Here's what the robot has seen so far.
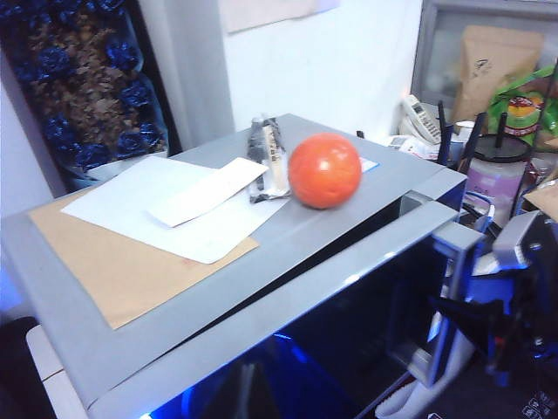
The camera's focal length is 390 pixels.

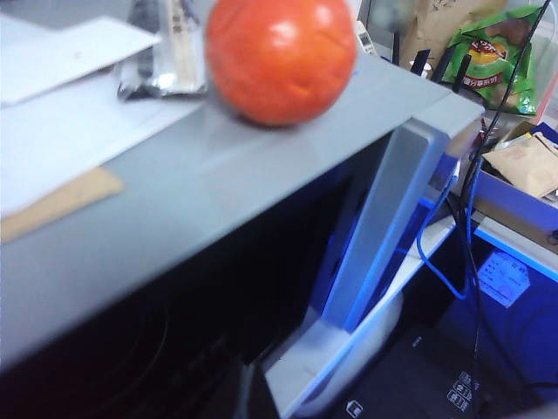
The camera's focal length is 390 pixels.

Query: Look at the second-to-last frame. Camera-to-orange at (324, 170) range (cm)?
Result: It's about 37.7 cm away.
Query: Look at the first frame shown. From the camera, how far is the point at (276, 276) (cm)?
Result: Roughly 34.2 cm from the viewpoint.
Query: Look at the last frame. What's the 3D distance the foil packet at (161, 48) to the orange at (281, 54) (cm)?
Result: Looks like 11.5 cm.
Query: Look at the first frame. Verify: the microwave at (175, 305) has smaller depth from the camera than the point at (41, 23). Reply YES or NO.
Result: YES
